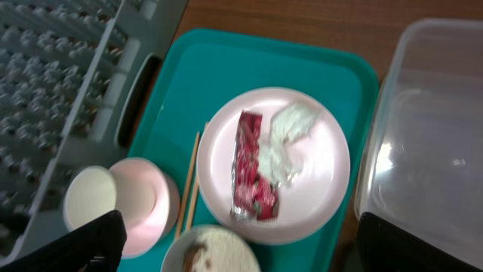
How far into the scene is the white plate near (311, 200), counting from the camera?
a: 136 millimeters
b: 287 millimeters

b

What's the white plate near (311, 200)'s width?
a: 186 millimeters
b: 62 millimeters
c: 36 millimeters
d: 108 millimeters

a

